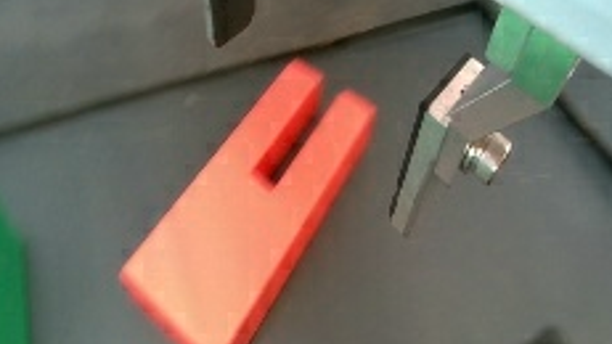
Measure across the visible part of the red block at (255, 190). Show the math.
Real span ≈ 15.3 cm
Edge pixels: (170, 331), (322, 82)
Apparent span = √((322 − 170)² + (331 − 82)²) = 292 px
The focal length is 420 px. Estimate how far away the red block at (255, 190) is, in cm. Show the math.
Depth = focal length × real span ÷ apparent span = 420 × 15.3 ÷ 292 = 22.0 cm
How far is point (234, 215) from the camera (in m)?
0.218
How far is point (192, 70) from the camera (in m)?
0.295
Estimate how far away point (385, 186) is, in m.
0.259
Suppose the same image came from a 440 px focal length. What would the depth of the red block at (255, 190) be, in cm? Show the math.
Depth = focal length × real span ÷ apparent span = 440 × 15.3 ÷ 292 = 23.1 cm
